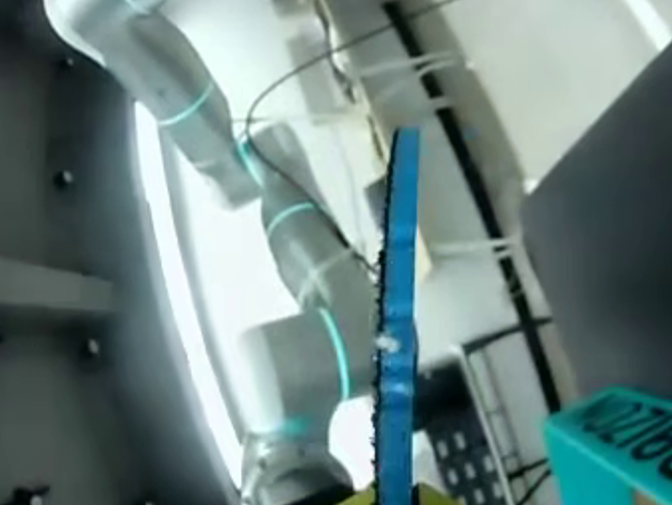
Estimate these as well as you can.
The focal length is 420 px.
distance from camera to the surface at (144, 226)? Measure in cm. 296.2 cm
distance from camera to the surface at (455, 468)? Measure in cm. 243.8 cm
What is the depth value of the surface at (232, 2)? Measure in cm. 379.8 cm
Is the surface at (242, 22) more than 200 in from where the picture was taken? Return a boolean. false
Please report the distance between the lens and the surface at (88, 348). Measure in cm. 273.2 cm
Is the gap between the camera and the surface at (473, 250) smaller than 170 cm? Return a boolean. false
